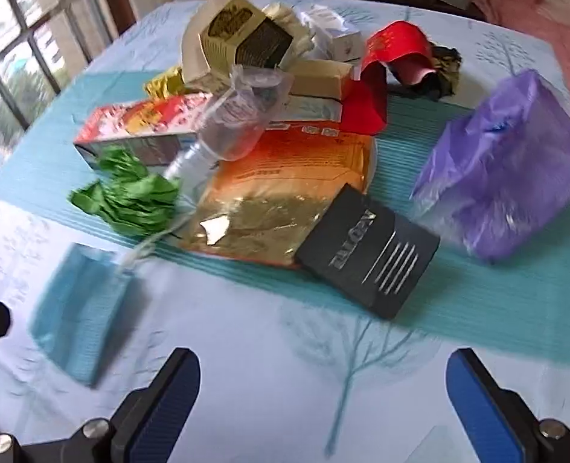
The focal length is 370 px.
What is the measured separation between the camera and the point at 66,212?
305 millimetres

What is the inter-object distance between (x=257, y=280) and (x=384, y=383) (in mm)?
103

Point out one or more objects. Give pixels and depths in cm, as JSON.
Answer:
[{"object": "red packet", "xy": [398, 44], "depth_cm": 24.5}, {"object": "torn cardboard box", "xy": [235, 36], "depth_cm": 28.6}, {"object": "orange-gold packet", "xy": [286, 199], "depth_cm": 24.3}, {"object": "blue face mask", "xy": [90, 314], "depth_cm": 22.5}, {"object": "purple bag", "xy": [503, 175], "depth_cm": 20.8}, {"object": "black box", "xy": [371, 253], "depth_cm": 21.6}]

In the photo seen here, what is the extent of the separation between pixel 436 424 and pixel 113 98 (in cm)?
46.3

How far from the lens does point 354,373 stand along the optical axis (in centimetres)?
19.8

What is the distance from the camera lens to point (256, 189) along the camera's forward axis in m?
0.25

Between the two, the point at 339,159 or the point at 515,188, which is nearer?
the point at 515,188

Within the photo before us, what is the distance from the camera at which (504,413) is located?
72mm

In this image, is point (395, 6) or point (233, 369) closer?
point (233, 369)

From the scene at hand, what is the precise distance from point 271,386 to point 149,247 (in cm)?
13.7

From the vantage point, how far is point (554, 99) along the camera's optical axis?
205 millimetres

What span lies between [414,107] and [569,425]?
0.29 meters

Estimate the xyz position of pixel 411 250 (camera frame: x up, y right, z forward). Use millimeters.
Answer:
(-11, 75, 212)

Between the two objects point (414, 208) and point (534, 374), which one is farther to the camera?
point (414, 208)

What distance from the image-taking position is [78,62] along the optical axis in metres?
0.73

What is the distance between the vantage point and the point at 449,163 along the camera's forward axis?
227 mm

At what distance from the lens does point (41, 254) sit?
28.4cm

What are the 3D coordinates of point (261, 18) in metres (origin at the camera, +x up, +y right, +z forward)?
(0.184, -0.024, 0.282)
